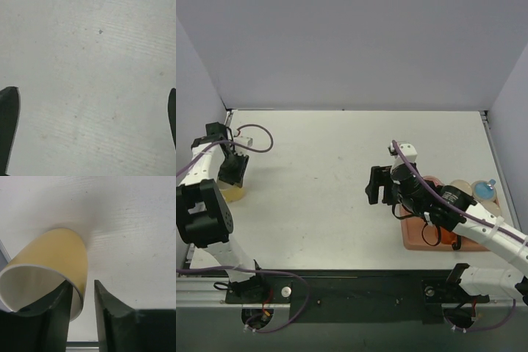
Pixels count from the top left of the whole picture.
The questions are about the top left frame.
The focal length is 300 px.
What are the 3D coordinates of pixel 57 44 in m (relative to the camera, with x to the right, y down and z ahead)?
(-0.041, -0.058, 0.403)

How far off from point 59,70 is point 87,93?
0.050 metres

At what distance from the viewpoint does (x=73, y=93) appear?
15.63 inches

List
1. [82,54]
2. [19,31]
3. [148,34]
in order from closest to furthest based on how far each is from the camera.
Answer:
[148,34]
[82,54]
[19,31]

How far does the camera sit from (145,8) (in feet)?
1.205

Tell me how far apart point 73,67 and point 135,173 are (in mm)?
152

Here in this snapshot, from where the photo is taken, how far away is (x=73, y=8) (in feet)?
1.297

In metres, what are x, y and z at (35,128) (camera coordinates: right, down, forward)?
(-0.070, 0.053, 0.413)

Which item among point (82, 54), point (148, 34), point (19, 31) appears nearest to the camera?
point (148, 34)

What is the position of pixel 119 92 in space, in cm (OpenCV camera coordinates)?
(4.0, 0.6, 37.9)

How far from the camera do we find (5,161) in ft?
0.436

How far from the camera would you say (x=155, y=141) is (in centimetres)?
36.6

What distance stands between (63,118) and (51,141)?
3.3 centimetres

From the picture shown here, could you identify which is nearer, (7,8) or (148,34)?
(148,34)

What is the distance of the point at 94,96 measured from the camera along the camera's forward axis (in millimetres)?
388

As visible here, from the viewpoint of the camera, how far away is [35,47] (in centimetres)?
41.3

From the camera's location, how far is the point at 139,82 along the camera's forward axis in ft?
1.216

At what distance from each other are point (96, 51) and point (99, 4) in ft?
0.201

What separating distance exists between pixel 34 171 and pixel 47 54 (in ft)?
0.510

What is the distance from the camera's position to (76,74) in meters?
0.395

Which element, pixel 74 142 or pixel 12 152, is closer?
pixel 74 142

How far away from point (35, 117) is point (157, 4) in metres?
0.217

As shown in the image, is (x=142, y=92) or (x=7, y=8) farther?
(x=7, y=8)
